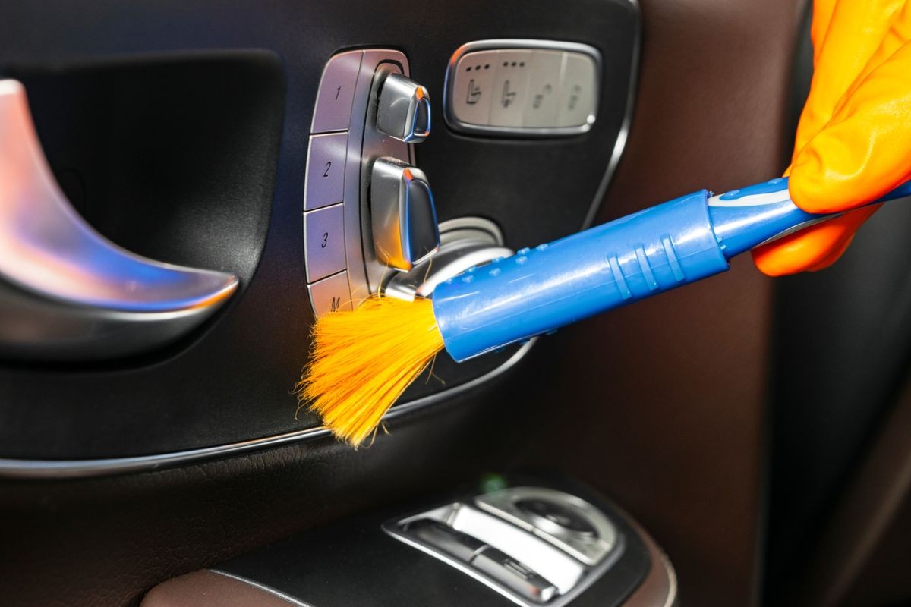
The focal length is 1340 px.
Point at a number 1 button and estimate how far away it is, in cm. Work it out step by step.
Pixel: (336, 92)
Opposite edges: (324, 132), (349, 51)
Apparent size = sqrt((349 - 324)^2 + (132 - 51)^2) = 85 px
Real size ≈ 2.3 cm
Distance from the camera = focal length * real size / apparent size = 1340 * 2.3 / 85 = 36.3 cm
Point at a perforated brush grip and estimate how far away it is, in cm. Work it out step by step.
Pixel: (578, 278)
Opposite edges: (439, 327), (712, 231)
Apparent size = sqrt((712 - 439)^2 + (327 - 231)^2) = 289 px
Real size ≈ 7.8 cm
Distance from the camera = focal length * real size / apparent size = 1340 * 7.8 / 289 = 36.2 cm
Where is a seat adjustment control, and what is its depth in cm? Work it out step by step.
Pixel: (401, 214)
Opposite edges: (392, 158), (410, 268)
Apparent size = sqrt((410 - 392)^2 + (268 - 158)^2) = 111 px
Real size ≈ 3.2 cm
Distance from the camera = focal length * real size / apparent size = 1340 * 3.2 / 111 = 38.6 cm
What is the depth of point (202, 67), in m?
0.334
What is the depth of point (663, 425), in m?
0.494
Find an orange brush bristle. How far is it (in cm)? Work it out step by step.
Pixel: (366, 361)
Opposite edges: (319, 414), (424, 300)
Apparent size = sqrt((424 - 319)^2 + (414 - 300)^2) = 155 px
Real size ≈ 4.5 cm
Distance from the camera = focal length * real size / apparent size = 1340 * 4.5 / 155 = 38.9 cm
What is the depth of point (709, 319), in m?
0.478
